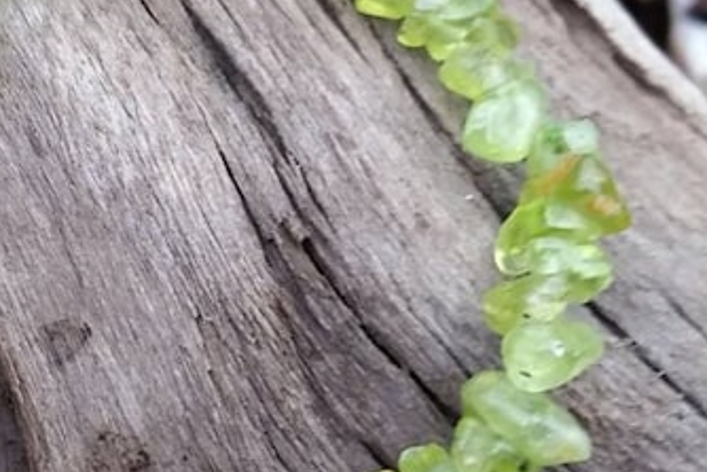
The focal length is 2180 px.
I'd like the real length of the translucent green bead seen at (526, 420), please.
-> 1.0 centimeters
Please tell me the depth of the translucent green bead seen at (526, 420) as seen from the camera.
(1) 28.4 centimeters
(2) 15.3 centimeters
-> (2)
